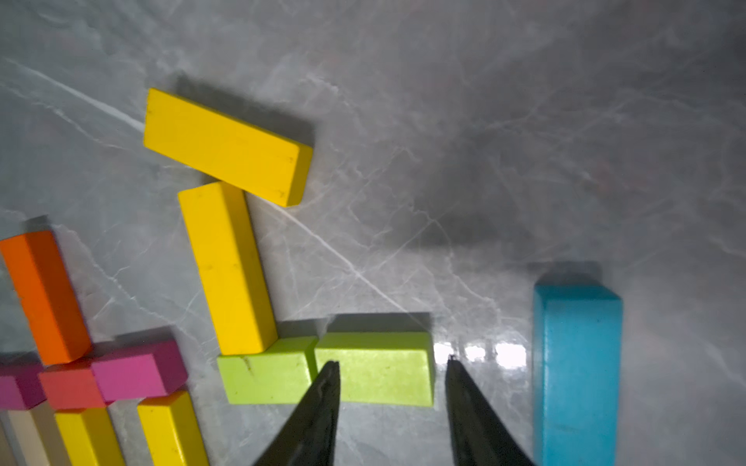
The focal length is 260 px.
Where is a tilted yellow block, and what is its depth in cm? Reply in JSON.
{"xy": [226, 148], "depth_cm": 13.4}
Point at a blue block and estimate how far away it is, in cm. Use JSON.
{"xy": [577, 362], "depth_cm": 11.1}
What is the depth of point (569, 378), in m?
0.112
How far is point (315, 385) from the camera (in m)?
0.078
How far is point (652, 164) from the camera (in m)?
0.107
